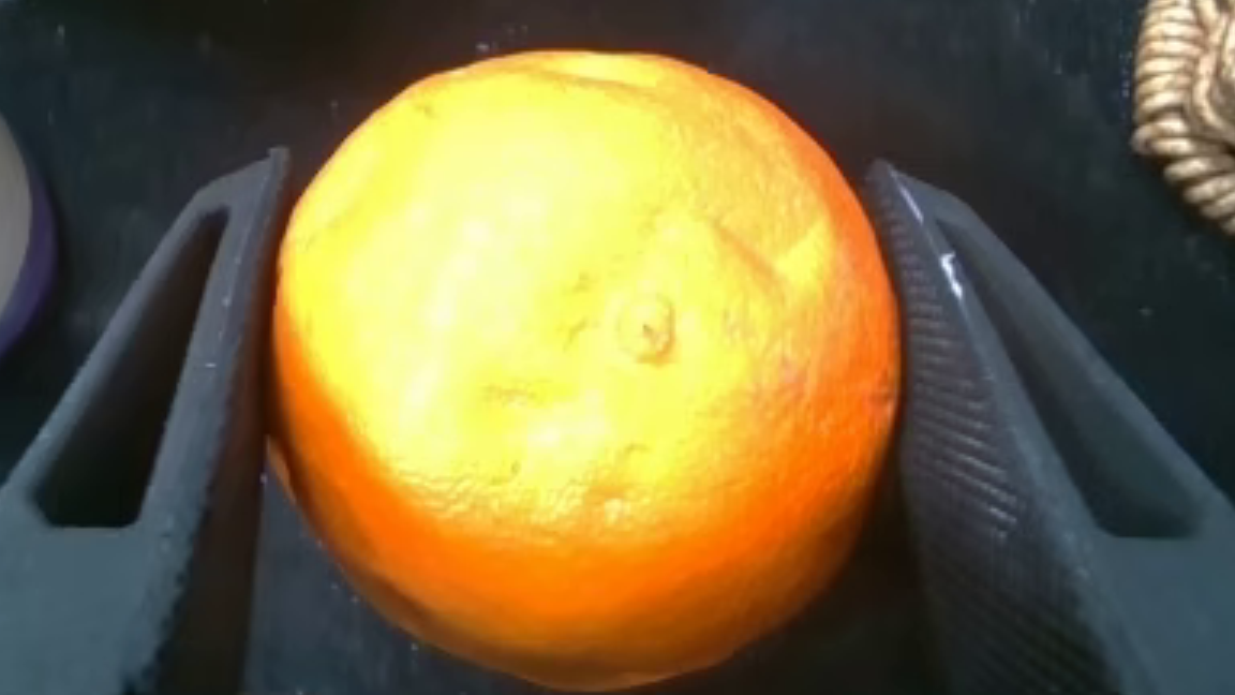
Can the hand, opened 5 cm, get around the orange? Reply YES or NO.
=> NO
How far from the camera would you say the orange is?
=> About 9.6 cm
